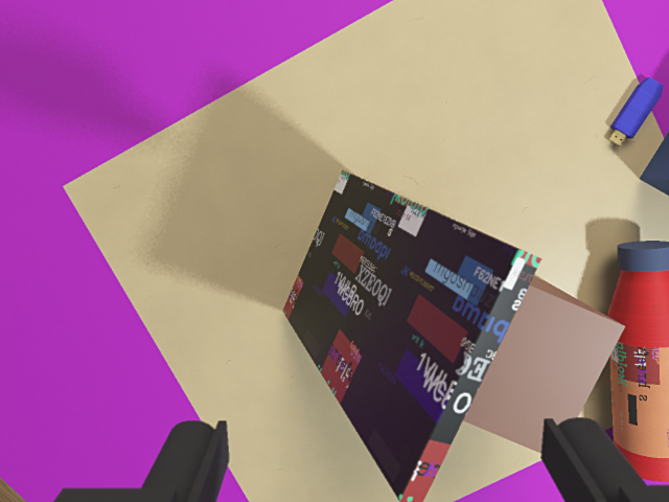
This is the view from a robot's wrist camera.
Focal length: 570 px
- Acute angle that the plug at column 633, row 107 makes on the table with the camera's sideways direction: 59 deg
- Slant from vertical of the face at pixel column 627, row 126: 89 deg
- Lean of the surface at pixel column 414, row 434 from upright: 21 deg
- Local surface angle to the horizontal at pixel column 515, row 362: 0 deg
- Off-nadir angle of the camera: 8 deg
